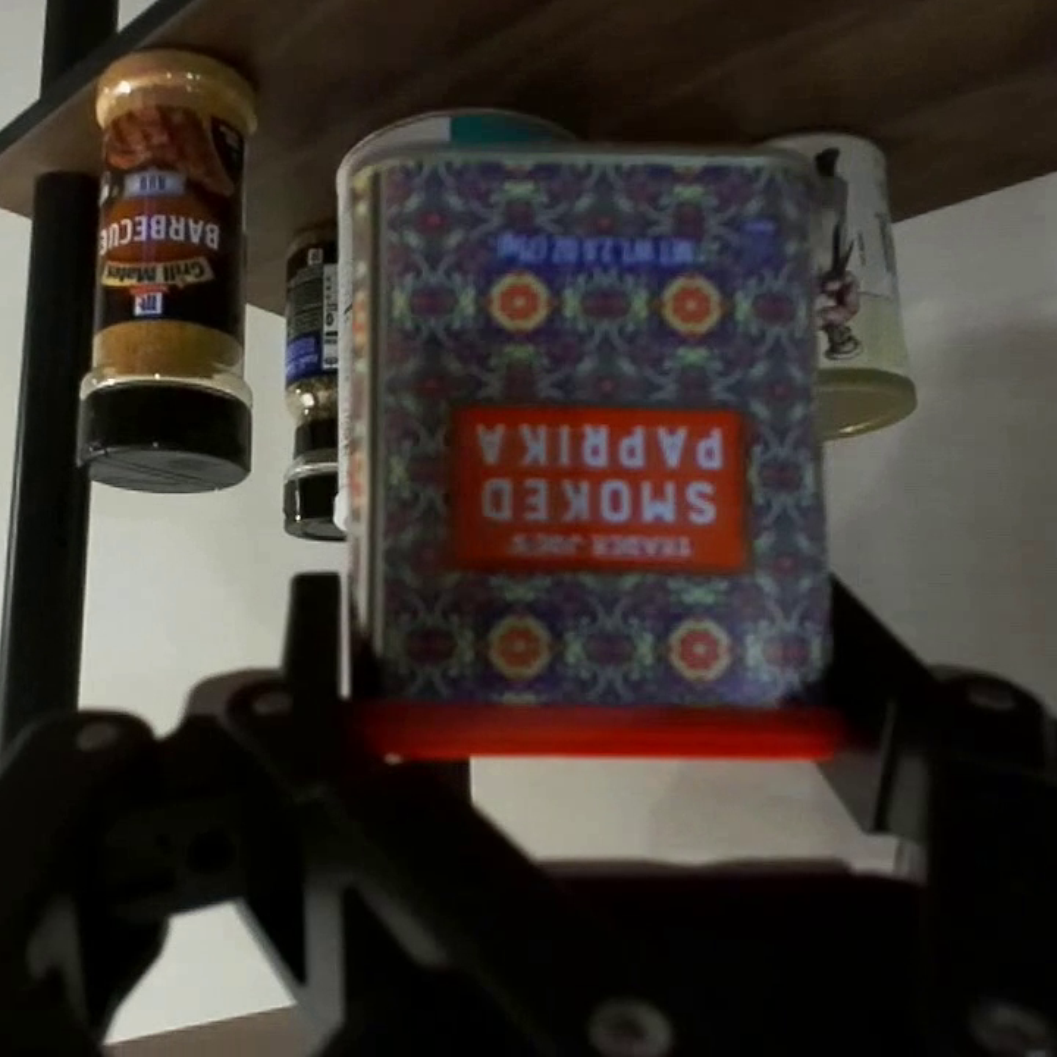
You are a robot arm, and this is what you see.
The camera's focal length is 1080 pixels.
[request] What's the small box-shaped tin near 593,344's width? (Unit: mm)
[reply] 60 millimeters
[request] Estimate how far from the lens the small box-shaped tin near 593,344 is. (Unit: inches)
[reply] 5 inches
